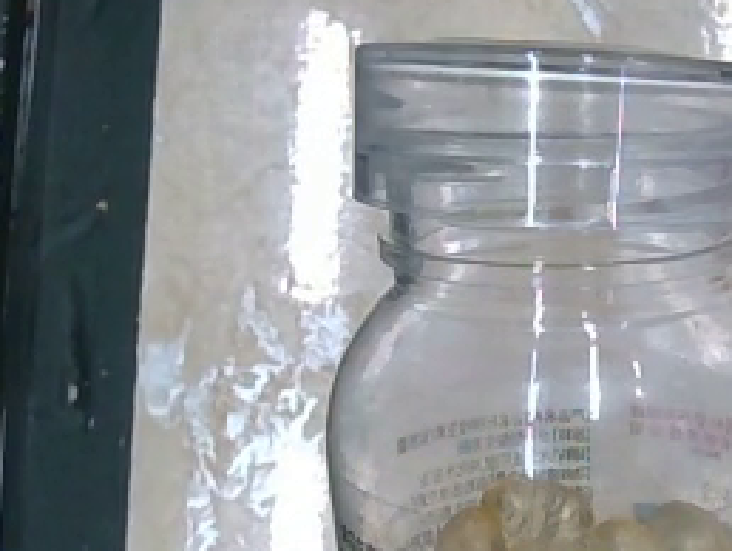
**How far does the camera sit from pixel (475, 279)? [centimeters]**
9.9

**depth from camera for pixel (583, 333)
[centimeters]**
9.7

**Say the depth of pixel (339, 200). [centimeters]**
32.3

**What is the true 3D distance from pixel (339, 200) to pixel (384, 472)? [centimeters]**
22.0

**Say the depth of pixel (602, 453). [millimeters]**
98

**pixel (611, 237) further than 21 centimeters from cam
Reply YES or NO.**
NO

